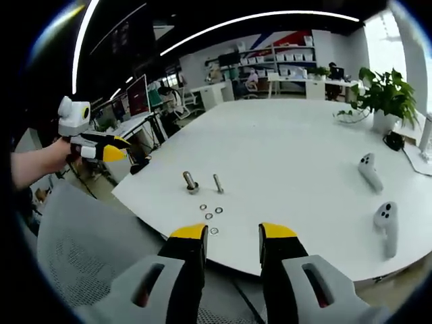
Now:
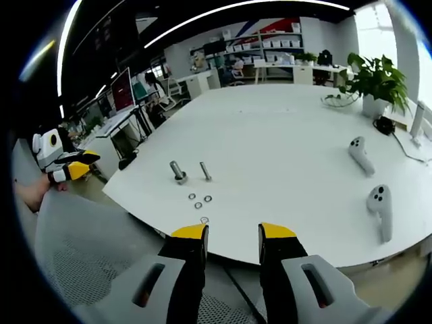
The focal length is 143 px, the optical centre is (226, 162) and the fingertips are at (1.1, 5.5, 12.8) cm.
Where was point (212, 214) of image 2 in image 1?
[222, 225]
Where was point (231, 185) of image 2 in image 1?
[243, 199]
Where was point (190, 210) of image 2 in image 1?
[200, 220]
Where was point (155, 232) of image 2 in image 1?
[161, 237]
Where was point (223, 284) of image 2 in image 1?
[230, 296]
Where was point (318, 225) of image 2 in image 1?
[325, 239]
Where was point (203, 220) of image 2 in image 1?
[213, 231]
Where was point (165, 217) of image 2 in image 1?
[174, 224]
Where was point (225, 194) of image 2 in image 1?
[235, 206]
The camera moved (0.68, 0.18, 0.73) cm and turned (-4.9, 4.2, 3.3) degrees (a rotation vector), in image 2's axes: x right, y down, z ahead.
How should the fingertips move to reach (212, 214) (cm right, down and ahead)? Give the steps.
In image 1: (222, 225)
Lens distortion: small
Corrected for the turn = (222, 225) rotated by (4.9, -4.2, -3.3) degrees = (215, 212)
Disparity in x = 215 - 212 = 3 px, too small to triangulate
Depth ≈ 29.0 cm
Right of the camera ≈ -2.9 cm
Down from the camera ≈ 11.2 cm
From the fingertips = (right, down, depth) - fingertips = (-2.9, 11.2, 29.0) - (1.1, 5.5, 12.8) = (-4.0, 5.7, 16.2) cm
If I closed now, would that point be between the fingertips? no
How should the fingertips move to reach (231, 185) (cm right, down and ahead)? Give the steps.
In image 1: (243, 199)
Lens distortion: small
Corrected for the turn = (243, 199) rotated by (4.9, -4.2, -3.3) degrees = (234, 185)
Disparity in x = 234 - 231 = 3 px, too small to triangulate
Depth ≈ 33.8 cm
Right of the camera ≈ 1.2 cm
Down from the camera ≈ 5.7 cm
From the fingertips = (right, down, depth) - fingertips = (1.2, 5.7, 33.8) - (1.1, 5.5, 12.8) = (0.1, 0.2, 21.0) cm
If I closed now, would that point be between the fingertips? no
